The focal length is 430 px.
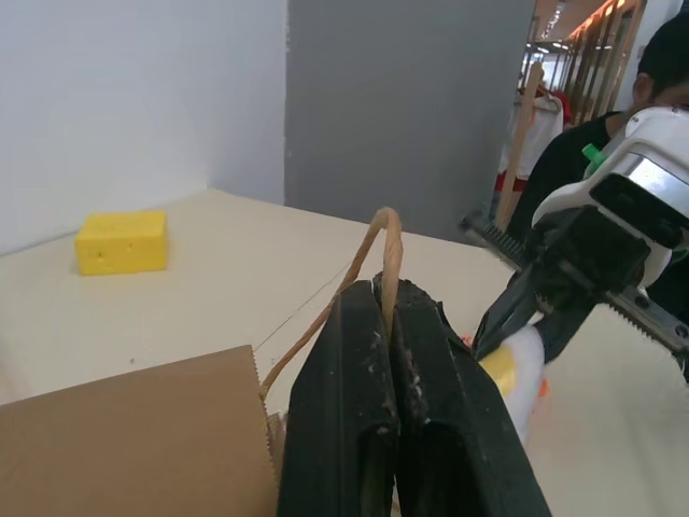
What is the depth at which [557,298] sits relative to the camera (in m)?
0.185

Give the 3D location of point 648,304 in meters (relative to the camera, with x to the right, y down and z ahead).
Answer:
(0.130, 0.019, 0.180)

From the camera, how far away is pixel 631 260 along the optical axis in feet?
0.566

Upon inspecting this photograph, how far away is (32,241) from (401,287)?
601 millimetres

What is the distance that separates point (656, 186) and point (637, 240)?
2.7 centimetres

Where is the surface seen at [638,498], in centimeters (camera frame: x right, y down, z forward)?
(20.1, 16.2, 28.6)

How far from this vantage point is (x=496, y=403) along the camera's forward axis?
0.202 ft

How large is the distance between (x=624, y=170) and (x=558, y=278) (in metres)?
0.051

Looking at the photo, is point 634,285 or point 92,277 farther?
point 92,277

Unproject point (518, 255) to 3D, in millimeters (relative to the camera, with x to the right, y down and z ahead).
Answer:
(81, -2, 196)

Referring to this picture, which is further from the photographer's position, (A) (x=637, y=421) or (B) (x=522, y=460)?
(A) (x=637, y=421)

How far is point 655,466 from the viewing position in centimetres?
31.0

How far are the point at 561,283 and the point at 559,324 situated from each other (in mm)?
18

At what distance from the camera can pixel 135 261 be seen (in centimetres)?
49.7

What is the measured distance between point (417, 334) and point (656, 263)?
0.523 ft

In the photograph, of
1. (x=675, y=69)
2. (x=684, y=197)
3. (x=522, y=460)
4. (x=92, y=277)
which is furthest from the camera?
(x=675, y=69)

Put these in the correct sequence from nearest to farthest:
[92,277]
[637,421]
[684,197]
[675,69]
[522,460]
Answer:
[522,460] → [684,197] → [637,421] → [92,277] → [675,69]

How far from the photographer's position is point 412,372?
0.203ft

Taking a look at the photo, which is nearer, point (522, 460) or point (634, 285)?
point (522, 460)

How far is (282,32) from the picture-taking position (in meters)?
0.875

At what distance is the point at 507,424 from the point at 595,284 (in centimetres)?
14.5

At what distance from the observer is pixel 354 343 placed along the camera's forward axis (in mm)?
66

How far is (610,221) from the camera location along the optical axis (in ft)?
0.572
